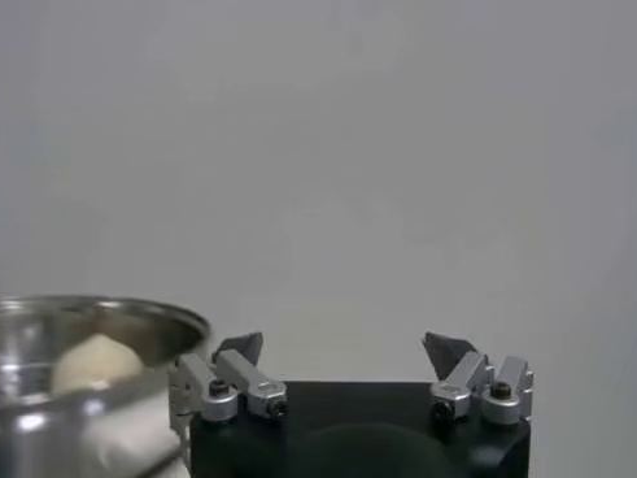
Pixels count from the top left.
the point at 323,39 camera depth: 59.4 cm
lens-to-point at 454,195 distance: 51.0 cm
true distance the point at 323,39 to the point at 112,282: 53.5 cm
the point at 592,29 range from camera: 45.8 cm
the point at 222,85 depth from viewpoint: 66.0 cm
